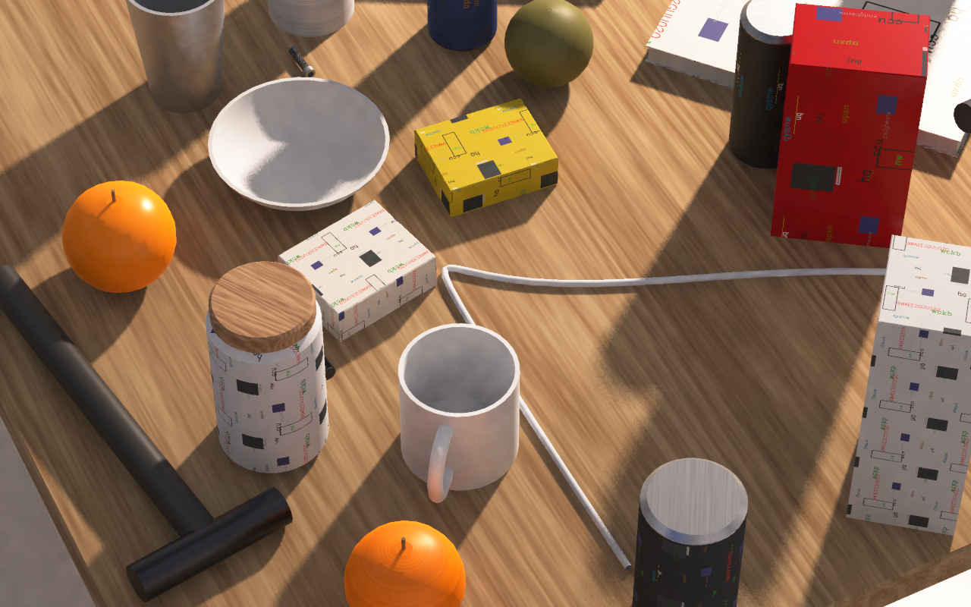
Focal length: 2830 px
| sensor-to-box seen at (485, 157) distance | 7 ft |
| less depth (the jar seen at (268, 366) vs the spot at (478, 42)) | The jar seen at (268, 366) |
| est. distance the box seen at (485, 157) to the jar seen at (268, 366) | 1 ft |
